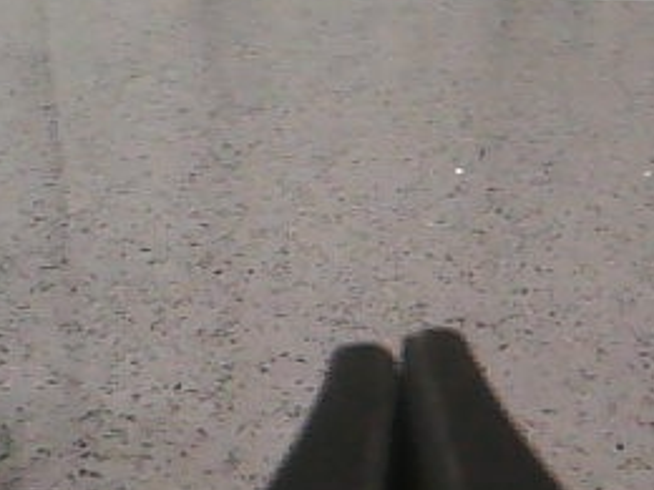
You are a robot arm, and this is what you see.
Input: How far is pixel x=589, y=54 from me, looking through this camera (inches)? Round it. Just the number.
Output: 23
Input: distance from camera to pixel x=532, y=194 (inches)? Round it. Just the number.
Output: 18
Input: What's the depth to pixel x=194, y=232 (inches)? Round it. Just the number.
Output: 18
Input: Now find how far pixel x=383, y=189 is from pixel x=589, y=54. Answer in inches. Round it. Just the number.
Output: 7
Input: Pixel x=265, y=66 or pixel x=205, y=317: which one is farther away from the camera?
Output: pixel x=265, y=66
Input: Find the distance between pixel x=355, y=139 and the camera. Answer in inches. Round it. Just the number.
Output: 20
